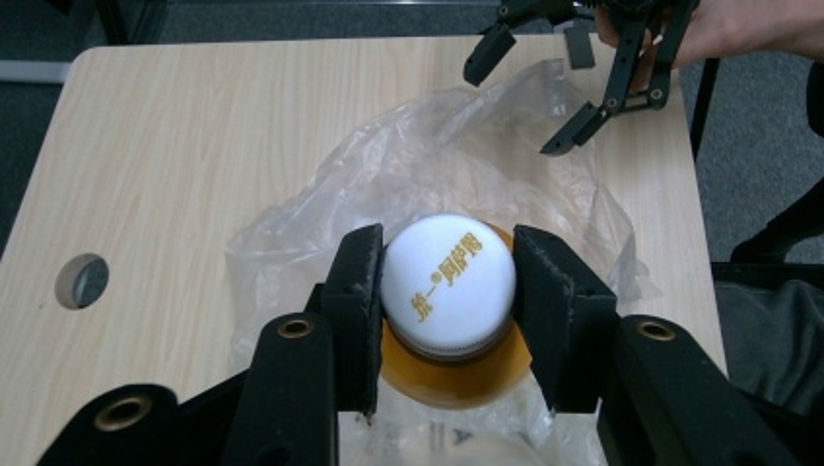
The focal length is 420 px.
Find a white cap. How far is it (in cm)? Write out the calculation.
Pixel: (447, 282)
Opposite edges: (447, 214), (447, 358)
Span in the image = 358 - 214 = 144 px
Actual span ≈ 3.1 cm
Depth = focal length * actual span / span in the image = 420 * 3.1 / 144 = 9.0 cm
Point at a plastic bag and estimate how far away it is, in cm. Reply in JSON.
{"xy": [444, 158], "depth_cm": 36.3}
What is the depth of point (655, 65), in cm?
22.7
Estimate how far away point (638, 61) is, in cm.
23.6
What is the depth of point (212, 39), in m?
1.271
